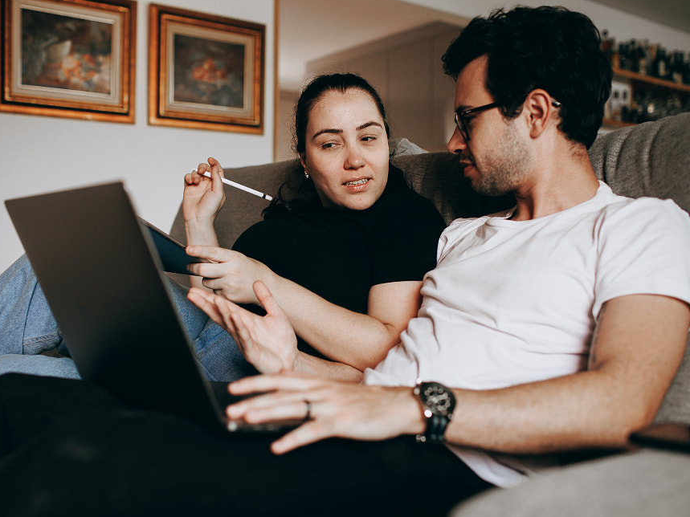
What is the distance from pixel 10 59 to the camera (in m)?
2.81

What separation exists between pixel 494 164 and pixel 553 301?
0.31 metres

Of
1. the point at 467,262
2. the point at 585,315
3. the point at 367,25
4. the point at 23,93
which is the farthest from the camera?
the point at 367,25

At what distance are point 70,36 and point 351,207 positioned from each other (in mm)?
2422

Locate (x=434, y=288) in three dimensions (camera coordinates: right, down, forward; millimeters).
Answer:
(168, 57, 1065)

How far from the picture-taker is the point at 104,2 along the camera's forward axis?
301 cm

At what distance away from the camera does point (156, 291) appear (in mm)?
609

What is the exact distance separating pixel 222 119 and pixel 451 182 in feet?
7.78

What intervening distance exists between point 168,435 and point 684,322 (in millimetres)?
673

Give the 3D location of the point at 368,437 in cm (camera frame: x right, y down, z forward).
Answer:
(3, 22, 69)

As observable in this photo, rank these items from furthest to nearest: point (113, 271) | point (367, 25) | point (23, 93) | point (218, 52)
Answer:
point (367, 25)
point (218, 52)
point (23, 93)
point (113, 271)

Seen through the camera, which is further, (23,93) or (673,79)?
(673,79)

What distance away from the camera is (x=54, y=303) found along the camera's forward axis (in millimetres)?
884

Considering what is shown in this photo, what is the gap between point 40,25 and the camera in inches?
113

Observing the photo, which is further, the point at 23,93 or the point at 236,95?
the point at 236,95

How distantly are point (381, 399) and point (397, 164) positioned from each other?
96 centimetres

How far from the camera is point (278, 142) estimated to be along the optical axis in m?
3.76

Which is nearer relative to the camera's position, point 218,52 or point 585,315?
point 585,315

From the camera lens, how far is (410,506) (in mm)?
661

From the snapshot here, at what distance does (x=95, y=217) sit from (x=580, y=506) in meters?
0.57

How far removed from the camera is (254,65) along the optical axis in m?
3.53

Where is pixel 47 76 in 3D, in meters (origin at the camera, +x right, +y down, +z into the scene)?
(-1.57, -0.96, 2.91)

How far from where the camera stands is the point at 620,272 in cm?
80
